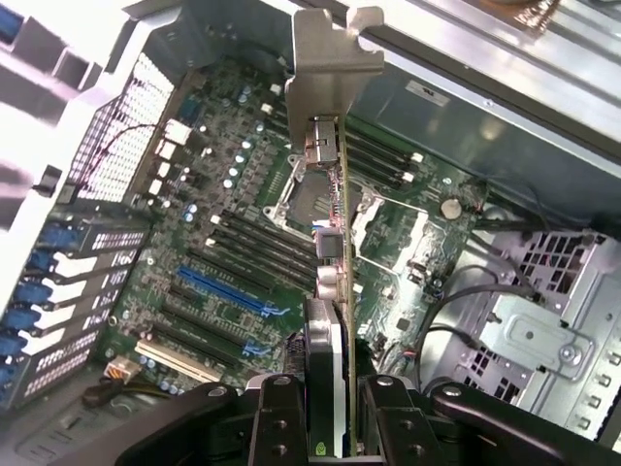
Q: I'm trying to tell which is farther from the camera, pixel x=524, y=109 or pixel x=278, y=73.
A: Pixel x=278, y=73.
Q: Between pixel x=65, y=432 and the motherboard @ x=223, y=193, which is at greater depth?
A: The motherboard @ x=223, y=193.
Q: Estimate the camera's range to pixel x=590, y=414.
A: 11.8 inches.
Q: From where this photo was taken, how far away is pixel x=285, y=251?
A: 14.6 inches.
